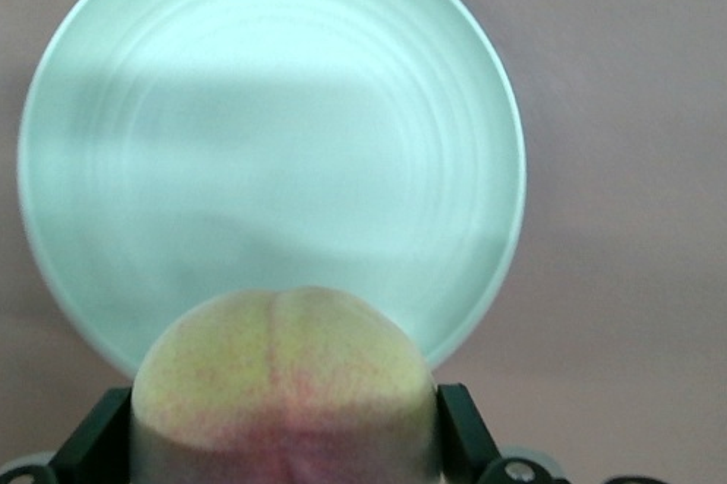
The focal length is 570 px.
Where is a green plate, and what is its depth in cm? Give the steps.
Pixel: (268, 106)
Edges: (19, 151), (520, 134)
Apparent span = sqrt((520 - 19)^2 + (151 - 134)^2) = 501 px
Real span ≈ 22.4 cm
Distance from the camera = focal length * real span / apparent span = 570 * 22.4 / 501 = 25.5 cm
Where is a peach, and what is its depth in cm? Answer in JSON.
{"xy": [284, 427], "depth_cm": 11.9}
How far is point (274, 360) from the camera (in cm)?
12.7
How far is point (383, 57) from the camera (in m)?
0.255
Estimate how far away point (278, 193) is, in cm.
26.8
